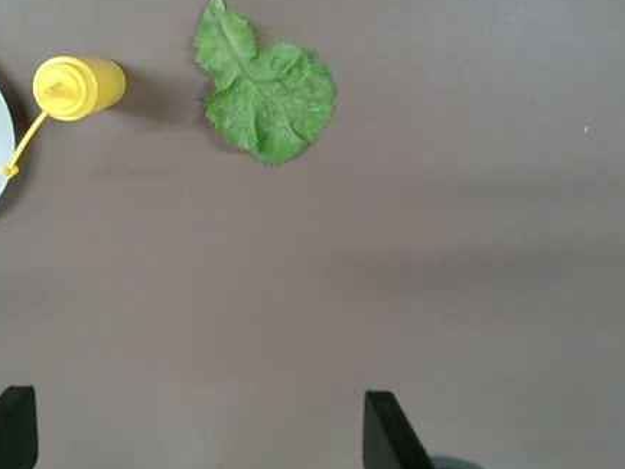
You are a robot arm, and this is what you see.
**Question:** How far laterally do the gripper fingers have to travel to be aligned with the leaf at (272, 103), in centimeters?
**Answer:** 4.4 centimeters right.

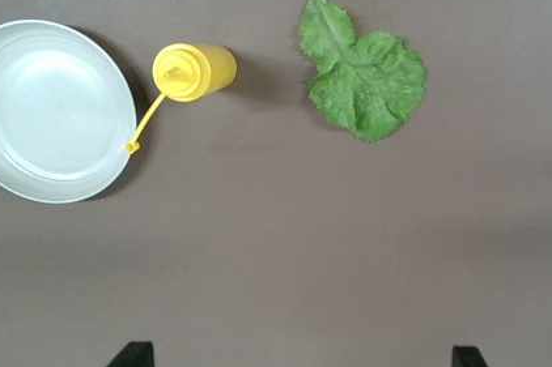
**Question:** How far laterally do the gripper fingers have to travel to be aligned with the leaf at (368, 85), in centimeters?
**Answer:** 4.4 centimeters right.

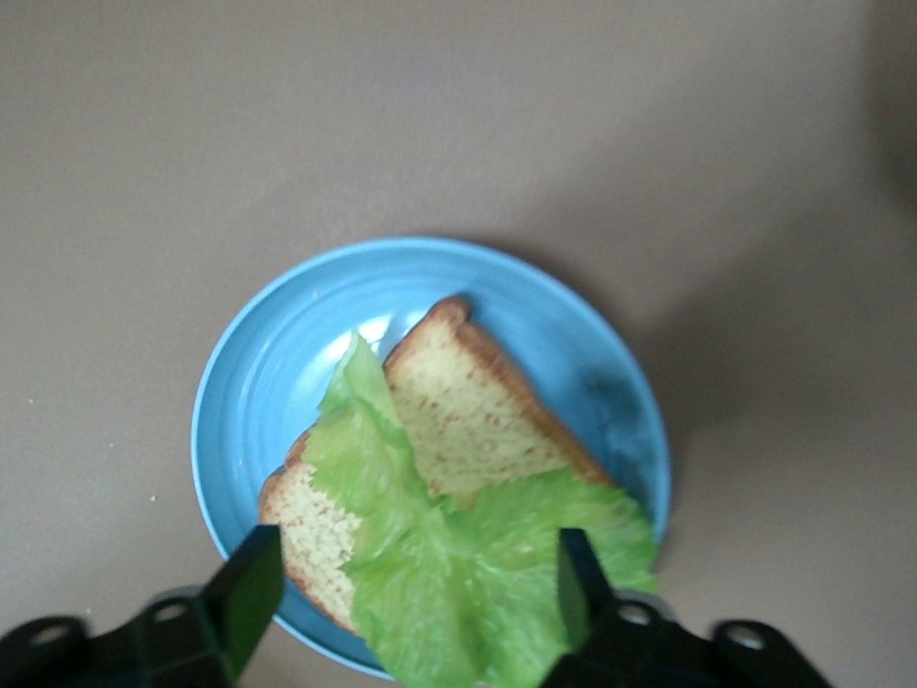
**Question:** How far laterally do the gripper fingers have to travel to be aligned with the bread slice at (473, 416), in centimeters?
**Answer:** 1.6 centimeters right.

